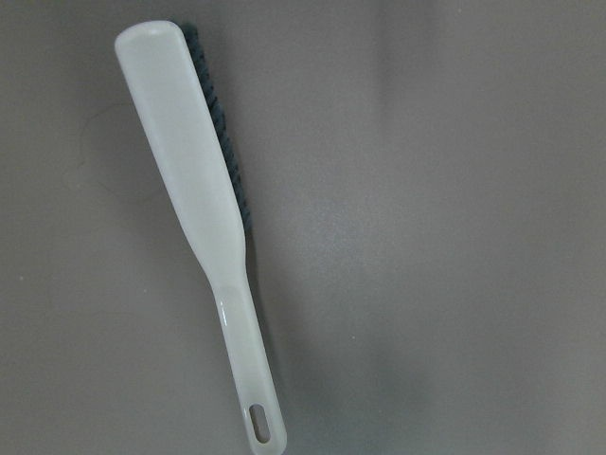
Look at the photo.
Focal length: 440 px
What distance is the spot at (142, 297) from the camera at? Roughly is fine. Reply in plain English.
The spot at (142, 297) has a depth from the camera of 35 centimetres.
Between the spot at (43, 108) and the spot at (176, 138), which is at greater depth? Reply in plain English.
Checking the spot at (43, 108) against the spot at (176, 138), the farther from the camera turns out to be the spot at (43, 108).
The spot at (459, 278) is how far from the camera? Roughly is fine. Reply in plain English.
The distance from the camera to the spot at (459, 278) is 34 centimetres.
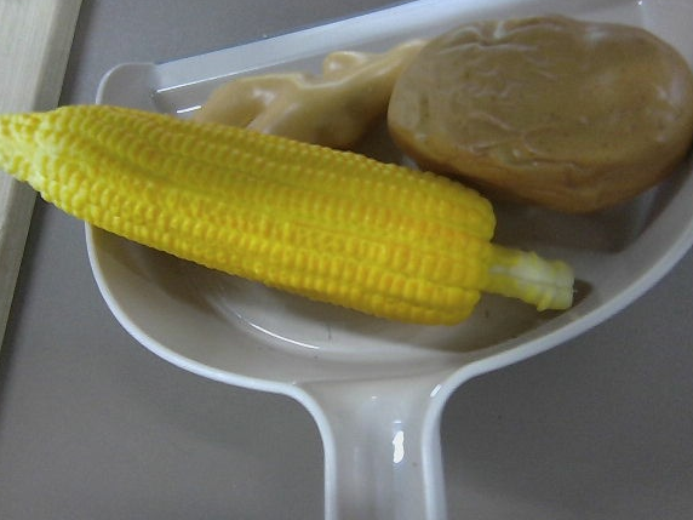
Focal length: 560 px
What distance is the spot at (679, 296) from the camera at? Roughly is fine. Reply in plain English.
The spot at (679, 296) has a depth from the camera of 24 centimetres.
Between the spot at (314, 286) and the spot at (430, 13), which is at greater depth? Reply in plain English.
Checking the spot at (314, 286) against the spot at (430, 13), the farther from the camera turns out to be the spot at (430, 13).
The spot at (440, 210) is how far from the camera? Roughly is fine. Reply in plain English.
The distance from the camera to the spot at (440, 210) is 18 centimetres.
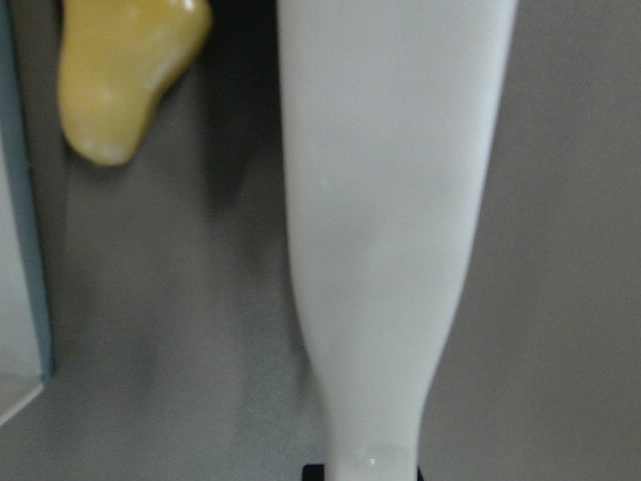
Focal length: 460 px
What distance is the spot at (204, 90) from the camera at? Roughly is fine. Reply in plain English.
The spot at (204, 90) has a depth from the camera of 13 centimetres.
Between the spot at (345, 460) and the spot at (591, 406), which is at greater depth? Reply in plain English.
Checking the spot at (345, 460) against the spot at (591, 406), the farther from the camera turns out to be the spot at (591, 406).
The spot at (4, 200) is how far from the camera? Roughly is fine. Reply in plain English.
The distance from the camera to the spot at (4, 200) is 14 centimetres.
